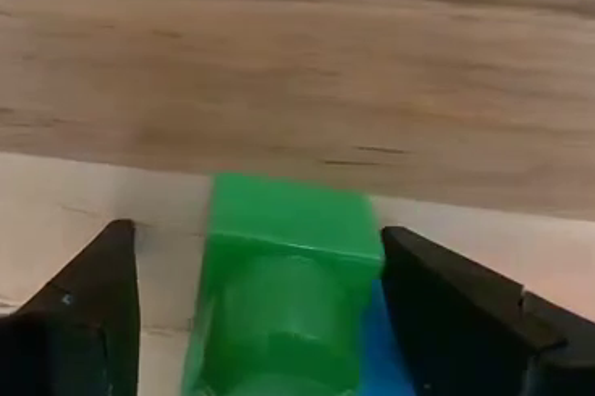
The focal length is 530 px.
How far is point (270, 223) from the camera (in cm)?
9.3
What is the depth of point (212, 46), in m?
0.091
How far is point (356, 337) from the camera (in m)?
0.088
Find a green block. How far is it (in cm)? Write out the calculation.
Pixel: (295, 248)
Opposite edges: (197, 308), (358, 334)
Span in the image = sqrt((358 - 197)**2 + (334 - 308)**2) = 163 px
True span ~ 2.9 cm
Distance = focal length * true span / span in the image = 530 * 2.9 / 163 = 9.4 cm
